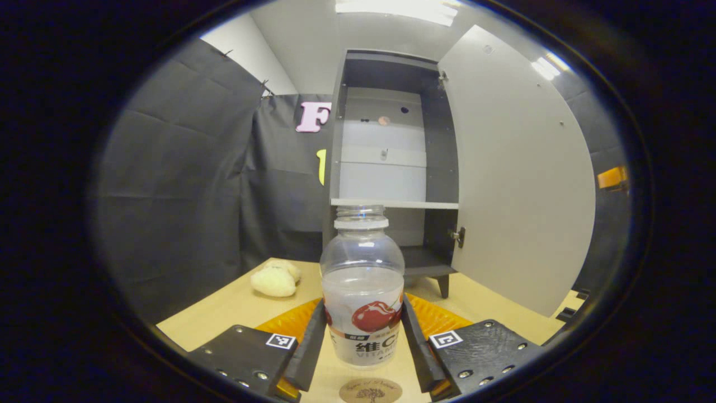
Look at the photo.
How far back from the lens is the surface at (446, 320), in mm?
around 81 mm

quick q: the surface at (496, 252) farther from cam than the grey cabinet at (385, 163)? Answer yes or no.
no

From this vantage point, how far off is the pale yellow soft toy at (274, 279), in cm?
around 46.0 cm

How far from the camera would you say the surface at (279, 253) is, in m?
around 1.040 m

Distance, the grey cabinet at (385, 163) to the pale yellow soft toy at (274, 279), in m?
around 0.638 m

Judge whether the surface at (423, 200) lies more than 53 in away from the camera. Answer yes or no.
no

